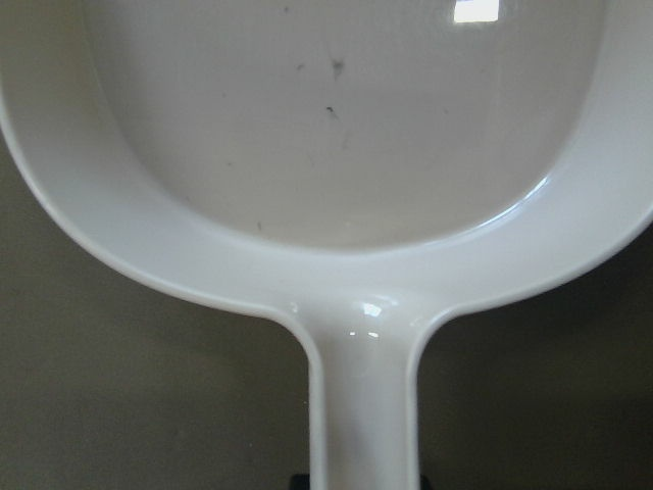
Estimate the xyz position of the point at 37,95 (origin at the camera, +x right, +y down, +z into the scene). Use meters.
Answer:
(-0.097, -0.051, 0.158)

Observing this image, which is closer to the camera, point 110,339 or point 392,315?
point 392,315

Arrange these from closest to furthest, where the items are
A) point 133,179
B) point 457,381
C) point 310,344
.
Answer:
point 310,344
point 133,179
point 457,381

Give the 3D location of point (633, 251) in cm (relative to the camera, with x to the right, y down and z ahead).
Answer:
(12.8, 0.2, 19.7)

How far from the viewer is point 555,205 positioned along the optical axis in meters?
0.175

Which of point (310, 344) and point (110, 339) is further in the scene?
point (110, 339)

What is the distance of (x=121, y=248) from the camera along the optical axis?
152 mm

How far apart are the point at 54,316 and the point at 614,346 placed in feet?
0.772

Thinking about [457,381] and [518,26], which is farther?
[457,381]

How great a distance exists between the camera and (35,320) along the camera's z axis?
0.195m

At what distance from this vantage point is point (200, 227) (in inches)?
7.13

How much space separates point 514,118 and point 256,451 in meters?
0.173

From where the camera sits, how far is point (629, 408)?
205 mm

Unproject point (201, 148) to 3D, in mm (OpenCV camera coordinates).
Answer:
(-48, -38, 182)

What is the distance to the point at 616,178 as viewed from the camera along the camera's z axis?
16.3 cm

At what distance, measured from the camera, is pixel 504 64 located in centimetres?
18.2

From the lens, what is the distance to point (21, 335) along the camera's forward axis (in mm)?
196

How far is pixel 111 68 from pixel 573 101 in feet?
0.581

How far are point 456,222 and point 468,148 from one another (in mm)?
29

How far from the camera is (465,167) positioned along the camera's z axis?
7.27 inches

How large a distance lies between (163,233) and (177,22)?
0.080 metres

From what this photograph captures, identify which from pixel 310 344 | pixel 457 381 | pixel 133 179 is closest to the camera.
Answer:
pixel 310 344

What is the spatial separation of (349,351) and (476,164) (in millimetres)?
91
